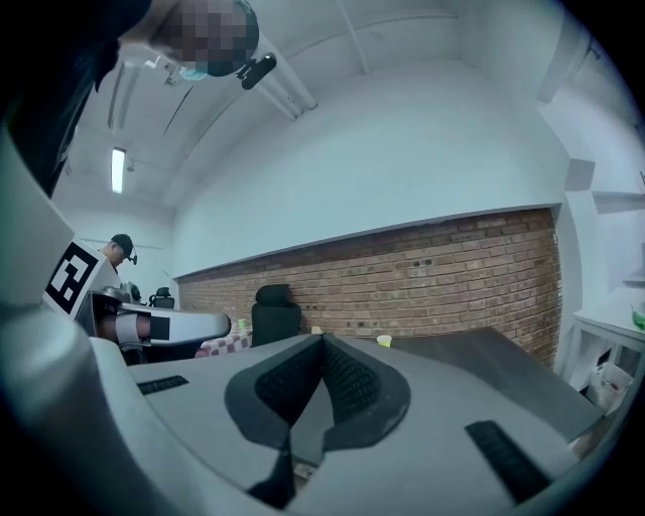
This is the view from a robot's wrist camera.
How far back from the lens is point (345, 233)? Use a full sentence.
The distance from the camera to point (345, 233) comes out to 86.6 centimetres.

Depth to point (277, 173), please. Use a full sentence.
The camera is separated from point (277, 173) by 117.3 centimetres.

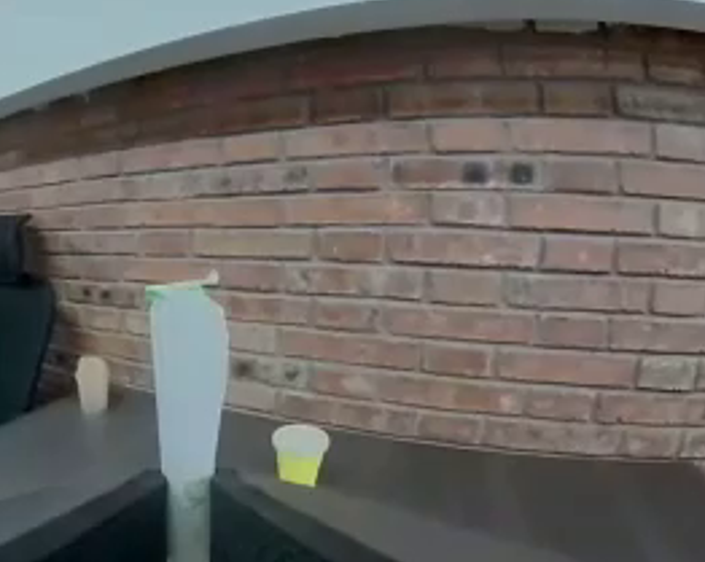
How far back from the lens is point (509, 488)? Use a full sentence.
The distance from the camera to point (509, 488) comes out to 56.9 centimetres.

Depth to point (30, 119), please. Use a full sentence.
The camera is separated from point (30, 119) by 72.1 centimetres.

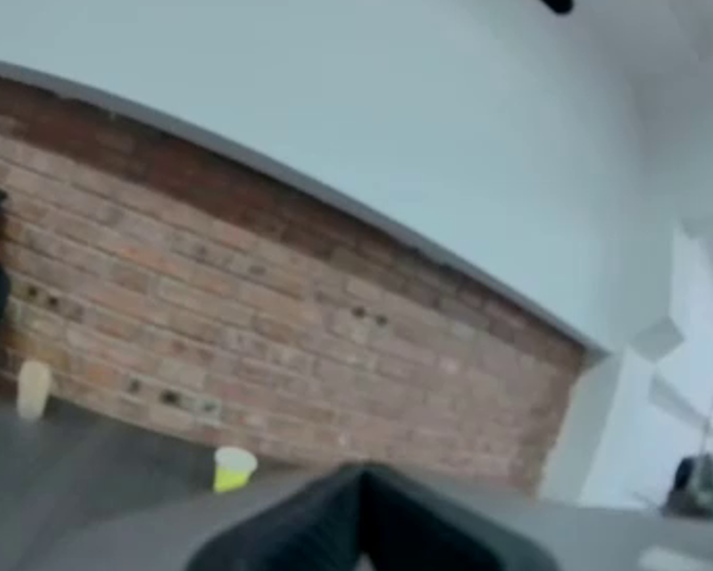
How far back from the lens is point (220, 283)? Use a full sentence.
The distance from the camera to point (220, 283) comes out to 68.3 centimetres.

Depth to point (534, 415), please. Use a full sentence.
The camera is separated from point (534, 415) by 106.9 centimetres.

